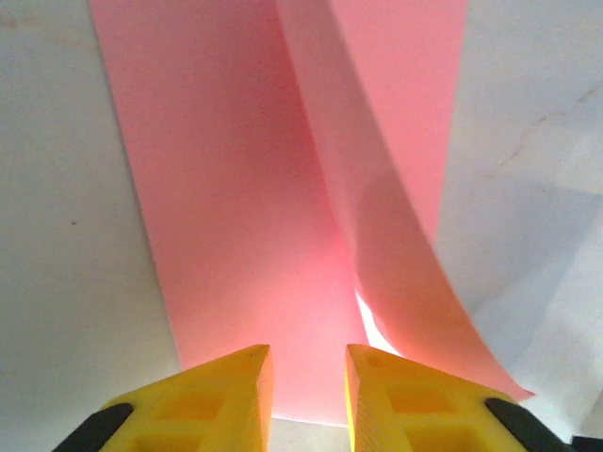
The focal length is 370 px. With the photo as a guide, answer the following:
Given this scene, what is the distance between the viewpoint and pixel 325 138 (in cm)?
9.6

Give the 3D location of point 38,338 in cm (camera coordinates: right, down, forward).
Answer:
(-5.3, 2.3, 7.4)

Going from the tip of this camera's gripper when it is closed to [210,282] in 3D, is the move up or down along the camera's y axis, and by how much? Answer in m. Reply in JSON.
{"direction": "up", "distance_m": 0.021}

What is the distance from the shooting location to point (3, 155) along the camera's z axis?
0.061m

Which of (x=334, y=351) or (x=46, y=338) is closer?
(x=46, y=338)

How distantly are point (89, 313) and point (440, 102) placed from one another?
0.113 metres

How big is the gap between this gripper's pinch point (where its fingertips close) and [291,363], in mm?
28

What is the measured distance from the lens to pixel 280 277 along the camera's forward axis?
0.341ft

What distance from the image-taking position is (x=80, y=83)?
63 millimetres

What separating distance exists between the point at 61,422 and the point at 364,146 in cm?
10.1

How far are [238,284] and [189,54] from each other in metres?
0.055

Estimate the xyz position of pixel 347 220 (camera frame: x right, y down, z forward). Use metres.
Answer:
(0.013, -0.001, 0.111)

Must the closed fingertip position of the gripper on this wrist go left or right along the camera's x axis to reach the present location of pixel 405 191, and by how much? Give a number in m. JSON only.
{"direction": "right", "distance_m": 0.033}

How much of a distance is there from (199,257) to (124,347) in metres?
0.027

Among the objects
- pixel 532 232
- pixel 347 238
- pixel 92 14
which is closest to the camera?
pixel 92 14

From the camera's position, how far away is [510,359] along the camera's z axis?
9.71 inches

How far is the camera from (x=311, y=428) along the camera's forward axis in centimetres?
14.1

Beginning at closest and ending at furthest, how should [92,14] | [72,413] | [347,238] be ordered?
[92,14] < [72,413] < [347,238]

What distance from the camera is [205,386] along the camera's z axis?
0.071 meters

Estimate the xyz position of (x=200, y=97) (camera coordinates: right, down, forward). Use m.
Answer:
(-0.021, -0.026, 0.075)

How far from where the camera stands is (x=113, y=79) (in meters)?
0.066

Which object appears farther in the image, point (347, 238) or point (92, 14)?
point (347, 238)

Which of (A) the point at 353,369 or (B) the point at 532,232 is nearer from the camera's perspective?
(A) the point at 353,369

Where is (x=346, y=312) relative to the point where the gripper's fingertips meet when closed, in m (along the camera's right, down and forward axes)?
(0.014, -0.005, 0.033)

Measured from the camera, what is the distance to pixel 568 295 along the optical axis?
0.272m

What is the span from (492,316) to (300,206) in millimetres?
158

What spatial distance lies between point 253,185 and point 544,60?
0.132 metres
